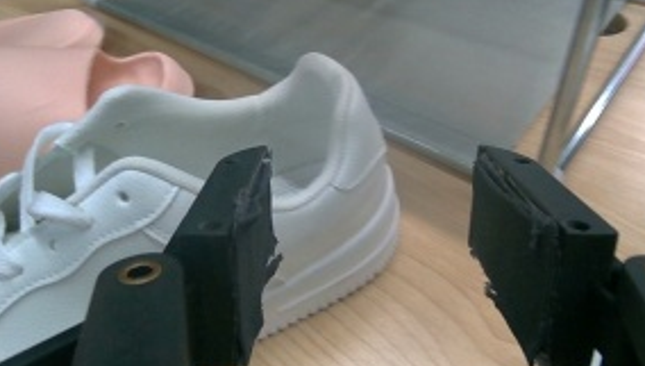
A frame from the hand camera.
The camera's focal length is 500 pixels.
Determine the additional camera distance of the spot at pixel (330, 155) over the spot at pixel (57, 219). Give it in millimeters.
29
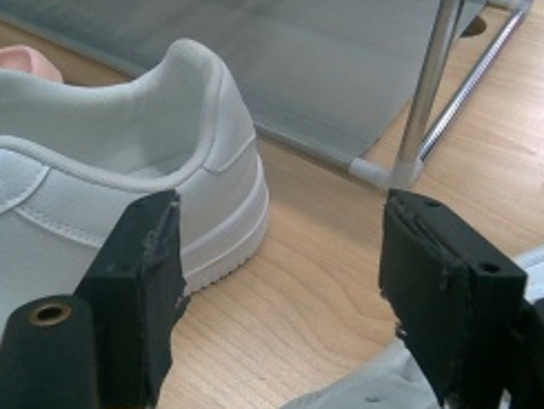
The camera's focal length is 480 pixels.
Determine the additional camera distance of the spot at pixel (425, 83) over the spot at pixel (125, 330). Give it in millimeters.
155
